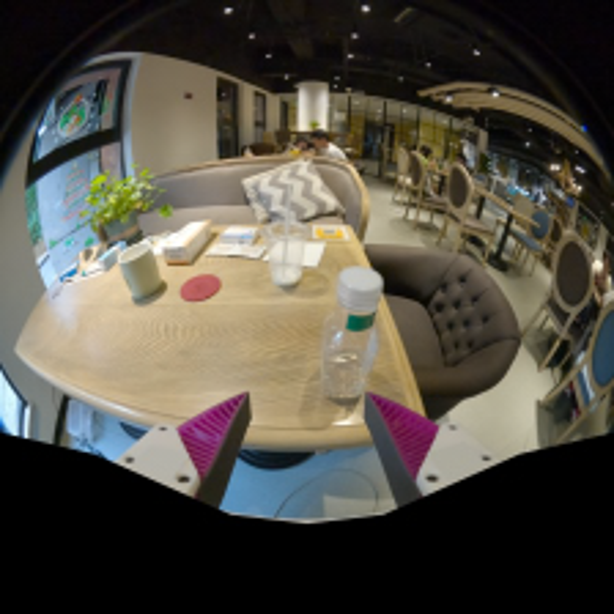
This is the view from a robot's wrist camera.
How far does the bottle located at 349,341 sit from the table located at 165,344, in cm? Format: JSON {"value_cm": 29.6}
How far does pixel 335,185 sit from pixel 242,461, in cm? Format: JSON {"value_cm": 150.5}
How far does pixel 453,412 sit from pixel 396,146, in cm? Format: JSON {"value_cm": 620.1}
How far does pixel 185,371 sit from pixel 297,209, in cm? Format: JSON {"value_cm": 111.7}
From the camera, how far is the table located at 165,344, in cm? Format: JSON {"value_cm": 34.0}
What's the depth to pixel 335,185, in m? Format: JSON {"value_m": 1.297}
